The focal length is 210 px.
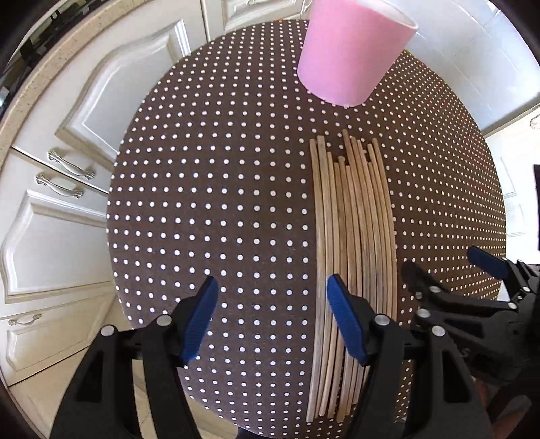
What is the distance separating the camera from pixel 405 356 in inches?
2.36

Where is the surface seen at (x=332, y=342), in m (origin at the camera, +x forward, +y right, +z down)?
(0.149, 0.051, 0.097)

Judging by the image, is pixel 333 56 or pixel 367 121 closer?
pixel 333 56

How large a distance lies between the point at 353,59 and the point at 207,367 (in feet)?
0.90

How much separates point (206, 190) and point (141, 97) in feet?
1.10

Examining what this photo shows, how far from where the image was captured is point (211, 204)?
15.2 centimetres

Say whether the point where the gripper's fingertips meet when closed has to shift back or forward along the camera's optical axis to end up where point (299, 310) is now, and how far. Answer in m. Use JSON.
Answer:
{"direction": "forward", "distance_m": 0.020}

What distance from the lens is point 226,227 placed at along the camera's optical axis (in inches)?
5.97

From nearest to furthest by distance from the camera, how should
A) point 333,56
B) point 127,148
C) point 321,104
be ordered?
point 333,56, point 127,148, point 321,104

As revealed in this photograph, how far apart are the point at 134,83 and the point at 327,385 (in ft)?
1.69

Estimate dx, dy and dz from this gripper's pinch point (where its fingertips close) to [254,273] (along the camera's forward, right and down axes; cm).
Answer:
(2.0, -1.2, 0.0)

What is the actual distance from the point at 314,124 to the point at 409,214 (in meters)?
0.12

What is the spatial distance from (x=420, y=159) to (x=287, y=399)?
281 millimetres

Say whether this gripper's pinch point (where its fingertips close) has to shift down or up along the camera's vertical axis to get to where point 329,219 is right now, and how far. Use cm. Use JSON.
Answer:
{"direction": "up", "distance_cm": 4.0}

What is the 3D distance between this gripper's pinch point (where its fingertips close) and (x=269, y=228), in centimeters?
4.1

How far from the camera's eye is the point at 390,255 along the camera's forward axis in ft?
0.53

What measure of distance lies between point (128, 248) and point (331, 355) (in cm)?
19.2

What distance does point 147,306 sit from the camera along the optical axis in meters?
0.14

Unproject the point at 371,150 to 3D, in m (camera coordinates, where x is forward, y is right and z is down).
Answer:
(0.171, 0.094, -0.071)

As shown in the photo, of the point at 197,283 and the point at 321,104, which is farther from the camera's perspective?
the point at 321,104

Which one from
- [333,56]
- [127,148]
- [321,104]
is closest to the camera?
[333,56]

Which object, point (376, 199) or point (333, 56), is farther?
point (376, 199)

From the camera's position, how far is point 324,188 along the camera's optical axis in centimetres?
16.1

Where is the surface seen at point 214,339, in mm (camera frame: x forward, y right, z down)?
(141, -45, 89)

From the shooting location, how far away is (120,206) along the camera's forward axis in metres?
0.14

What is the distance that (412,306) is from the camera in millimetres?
161

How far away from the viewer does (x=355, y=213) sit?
6.32 inches
